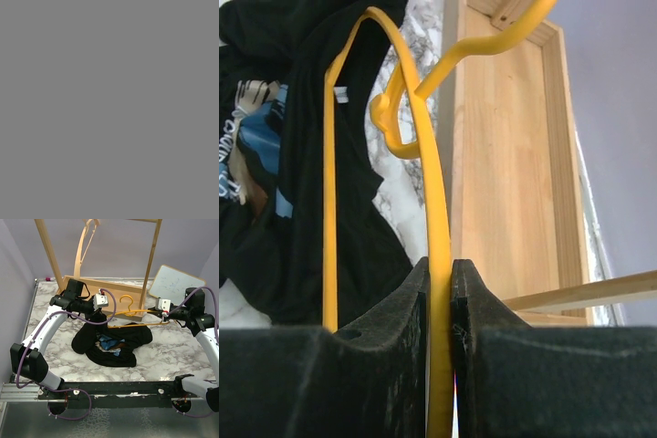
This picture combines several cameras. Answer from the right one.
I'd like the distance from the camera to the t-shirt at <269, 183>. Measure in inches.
13.6
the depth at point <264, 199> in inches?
13.9
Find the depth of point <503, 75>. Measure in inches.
24.8
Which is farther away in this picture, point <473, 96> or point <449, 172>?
point <473, 96>
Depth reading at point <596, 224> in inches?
25.8
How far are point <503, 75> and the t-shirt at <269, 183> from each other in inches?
17.8
